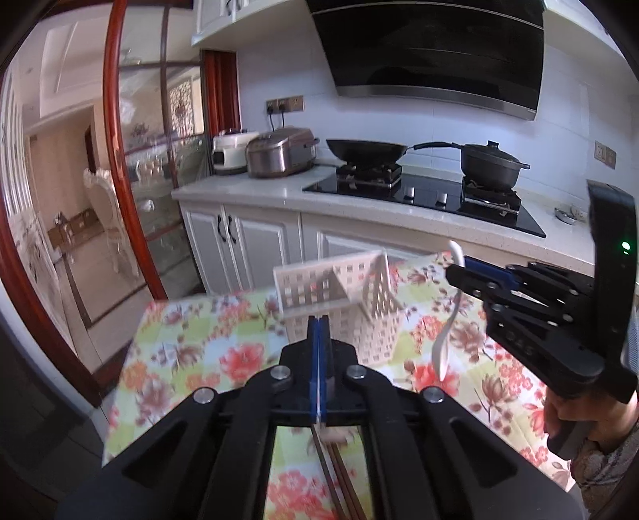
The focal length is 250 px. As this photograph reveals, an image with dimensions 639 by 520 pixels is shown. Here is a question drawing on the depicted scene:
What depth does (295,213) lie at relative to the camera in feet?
2.629

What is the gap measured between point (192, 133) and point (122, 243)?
130.7 cm

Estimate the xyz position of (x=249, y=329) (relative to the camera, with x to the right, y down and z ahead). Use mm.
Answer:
(-121, 117, 412)

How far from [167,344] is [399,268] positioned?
0.516 meters

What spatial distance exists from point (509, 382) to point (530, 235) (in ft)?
1.467

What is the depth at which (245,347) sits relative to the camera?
37.8 centimetres

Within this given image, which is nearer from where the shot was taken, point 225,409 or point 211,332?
point 225,409

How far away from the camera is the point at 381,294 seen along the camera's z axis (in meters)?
0.334

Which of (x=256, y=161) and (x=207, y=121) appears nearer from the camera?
(x=256, y=161)

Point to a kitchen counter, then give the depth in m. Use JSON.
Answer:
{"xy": [260, 188], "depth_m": 0.896}

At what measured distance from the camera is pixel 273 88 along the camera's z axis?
1153mm

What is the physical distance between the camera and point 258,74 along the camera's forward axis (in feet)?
3.741

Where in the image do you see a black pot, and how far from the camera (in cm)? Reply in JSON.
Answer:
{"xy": [491, 164], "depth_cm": 58.3}

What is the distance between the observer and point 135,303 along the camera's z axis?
157.6cm

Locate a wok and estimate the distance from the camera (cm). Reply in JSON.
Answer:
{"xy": [366, 149], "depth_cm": 74.4}

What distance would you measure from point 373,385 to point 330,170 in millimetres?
1123

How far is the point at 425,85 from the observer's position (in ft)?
2.426

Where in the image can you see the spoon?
(441,352)

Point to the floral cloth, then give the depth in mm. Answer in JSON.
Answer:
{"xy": [200, 344], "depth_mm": 380}

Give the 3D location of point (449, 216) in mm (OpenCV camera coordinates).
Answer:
(352, -126, 588)

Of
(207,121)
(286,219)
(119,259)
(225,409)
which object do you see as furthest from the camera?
(119,259)

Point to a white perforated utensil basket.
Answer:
[344,296]

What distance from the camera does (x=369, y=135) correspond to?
3.516ft
